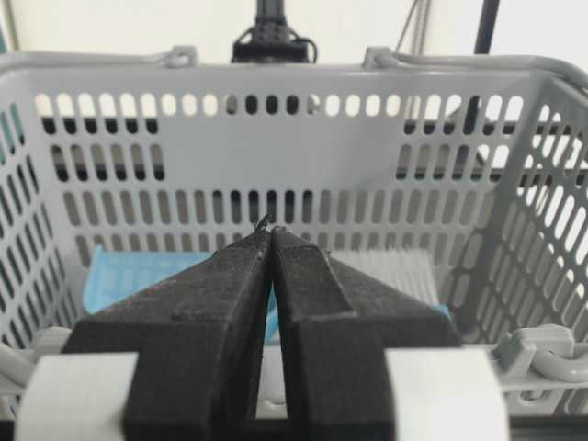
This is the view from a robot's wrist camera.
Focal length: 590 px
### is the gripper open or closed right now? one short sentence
The gripper is closed, with its fingertips together.

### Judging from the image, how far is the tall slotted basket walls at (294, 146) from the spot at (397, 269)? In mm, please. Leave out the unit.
140

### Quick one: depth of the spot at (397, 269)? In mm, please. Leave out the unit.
487

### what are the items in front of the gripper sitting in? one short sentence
They're sitting in a grey plastic basket with slotted walls.

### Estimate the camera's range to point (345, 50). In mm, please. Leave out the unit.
1076

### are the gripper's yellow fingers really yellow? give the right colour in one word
Black

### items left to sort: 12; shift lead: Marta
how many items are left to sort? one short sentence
There are 12 items left to sort.

